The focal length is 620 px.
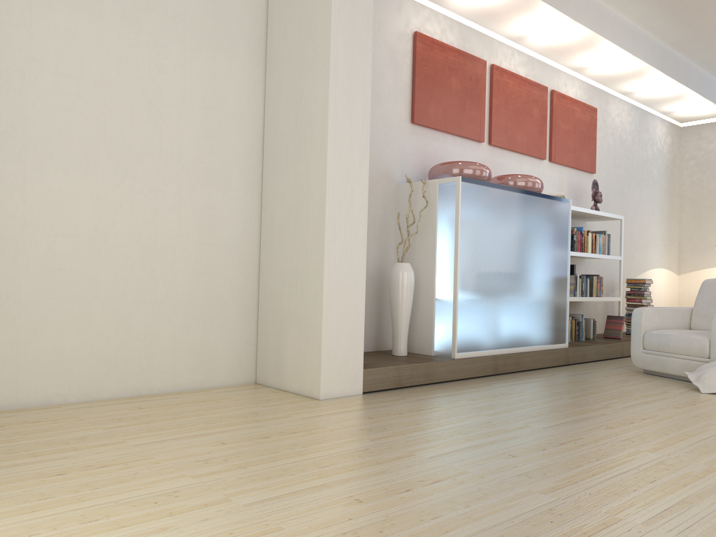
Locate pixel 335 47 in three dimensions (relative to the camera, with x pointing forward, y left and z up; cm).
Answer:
(386, 14, 138)

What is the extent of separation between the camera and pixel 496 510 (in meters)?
2.04

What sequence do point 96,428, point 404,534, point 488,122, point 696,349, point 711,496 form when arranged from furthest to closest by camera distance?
1. point 488,122
2. point 696,349
3. point 96,428
4. point 711,496
5. point 404,534

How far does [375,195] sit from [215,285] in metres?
1.62

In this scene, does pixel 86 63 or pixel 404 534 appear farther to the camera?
pixel 86 63

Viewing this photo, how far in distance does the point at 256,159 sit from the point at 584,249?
389cm

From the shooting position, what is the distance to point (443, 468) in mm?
2478

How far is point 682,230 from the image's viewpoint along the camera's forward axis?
30.4ft

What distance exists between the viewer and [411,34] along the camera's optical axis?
211 inches

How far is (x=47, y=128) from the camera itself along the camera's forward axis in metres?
3.42

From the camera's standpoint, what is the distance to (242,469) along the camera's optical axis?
239cm

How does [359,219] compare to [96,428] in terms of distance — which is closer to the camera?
[96,428]

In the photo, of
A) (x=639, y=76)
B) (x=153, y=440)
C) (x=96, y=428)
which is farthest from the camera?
(x=639, y=76)

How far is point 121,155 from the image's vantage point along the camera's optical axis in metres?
3.70

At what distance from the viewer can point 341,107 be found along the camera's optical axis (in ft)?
12.8

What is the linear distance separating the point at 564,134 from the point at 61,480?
628cm

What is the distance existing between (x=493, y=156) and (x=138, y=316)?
3.86 metres

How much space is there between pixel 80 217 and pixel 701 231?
28.3 feet

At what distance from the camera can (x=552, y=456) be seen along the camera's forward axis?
8.88ft

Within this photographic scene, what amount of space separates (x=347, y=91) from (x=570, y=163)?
4.02m

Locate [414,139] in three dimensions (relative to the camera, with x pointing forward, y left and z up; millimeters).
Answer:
(5393, -496, 1122)

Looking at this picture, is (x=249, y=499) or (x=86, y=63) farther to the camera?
(x=86, y=63)

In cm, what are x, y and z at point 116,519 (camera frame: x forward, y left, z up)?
(187, 73, -76)
